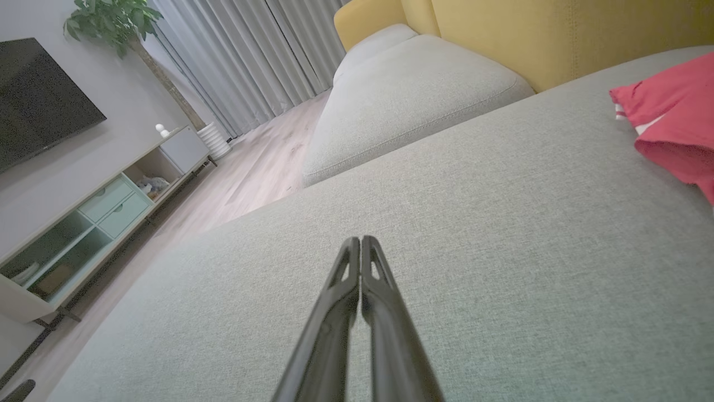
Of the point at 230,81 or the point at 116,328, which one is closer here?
the point at 116,328

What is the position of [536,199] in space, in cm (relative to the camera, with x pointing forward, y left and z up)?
(23.2, -15.2, 2.0)

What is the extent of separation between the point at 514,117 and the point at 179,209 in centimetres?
264.5

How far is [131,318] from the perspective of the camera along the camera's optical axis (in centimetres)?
42.3

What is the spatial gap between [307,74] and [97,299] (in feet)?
9.997

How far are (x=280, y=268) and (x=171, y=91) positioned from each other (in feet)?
11.322

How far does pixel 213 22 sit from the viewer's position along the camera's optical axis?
3.047 metres

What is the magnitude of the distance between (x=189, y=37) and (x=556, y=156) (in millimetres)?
4165

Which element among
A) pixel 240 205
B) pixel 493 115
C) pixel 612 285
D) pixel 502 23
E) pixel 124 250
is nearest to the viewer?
pixel 612 285

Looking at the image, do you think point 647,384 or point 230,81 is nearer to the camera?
point 647,384

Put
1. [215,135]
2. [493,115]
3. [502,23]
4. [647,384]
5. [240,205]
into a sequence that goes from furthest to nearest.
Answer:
[215,135]
[240,205]
[502,23]
[493,115]
[647,384]

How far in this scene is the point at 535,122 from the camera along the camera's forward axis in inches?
12.69

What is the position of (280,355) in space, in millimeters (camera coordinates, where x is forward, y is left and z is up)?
(238, 68, -115)

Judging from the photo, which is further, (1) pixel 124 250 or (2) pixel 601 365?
(1) pixel 124 250

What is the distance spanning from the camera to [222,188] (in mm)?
2196

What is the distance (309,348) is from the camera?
0.207 feet

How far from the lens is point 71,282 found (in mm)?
1657

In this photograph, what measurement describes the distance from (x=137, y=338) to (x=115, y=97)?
122.98 inches

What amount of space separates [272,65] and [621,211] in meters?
3.863

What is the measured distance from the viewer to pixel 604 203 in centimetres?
20.3

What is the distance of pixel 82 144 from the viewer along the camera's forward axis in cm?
206.5

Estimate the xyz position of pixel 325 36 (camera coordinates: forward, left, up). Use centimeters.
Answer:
(313.6, 37.5, 215.9)

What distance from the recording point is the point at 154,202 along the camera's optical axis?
7.139 ft
